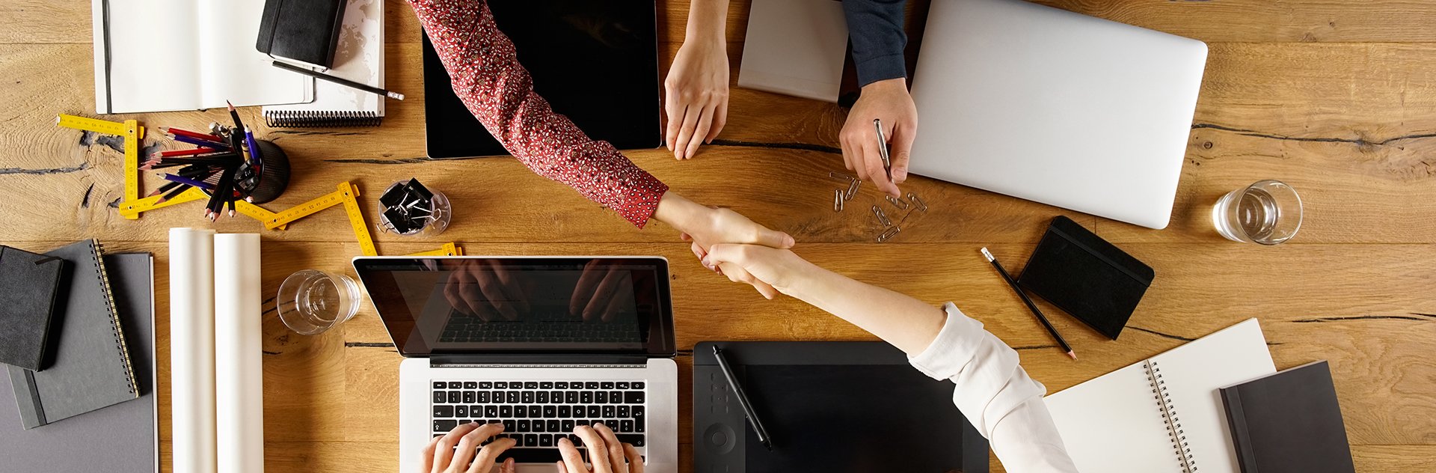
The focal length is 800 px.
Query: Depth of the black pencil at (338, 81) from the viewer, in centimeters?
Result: 100.7 centimeters
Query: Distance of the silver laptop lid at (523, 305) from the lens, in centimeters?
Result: 94.0 centimeters
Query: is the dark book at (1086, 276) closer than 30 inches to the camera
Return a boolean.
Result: False
